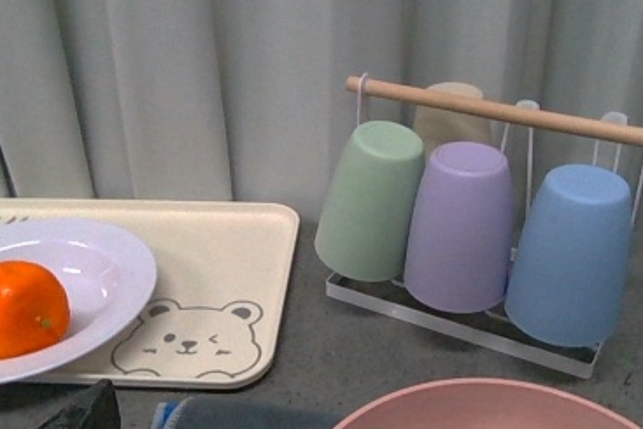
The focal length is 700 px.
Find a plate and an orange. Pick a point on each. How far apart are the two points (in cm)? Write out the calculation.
Plate: pixel (105, 267), depth ~ 63.2 cm
Orange: pixel (14, 312), depth ~ 50.7 cm
Offset in the image plane ~ 3.9 cm
Depth offset = 63.2 - 50.7 = 12.5 cm
Distance = sqrt(offset in the image plane**2 + depth offset**2) = sqrt(3.9**2 + 12.5**2) = 13.1 cm
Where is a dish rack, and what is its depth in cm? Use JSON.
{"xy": [491, 330], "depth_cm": 54.7}
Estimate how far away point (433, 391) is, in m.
0.373
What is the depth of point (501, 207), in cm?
47.7
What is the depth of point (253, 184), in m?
0.740
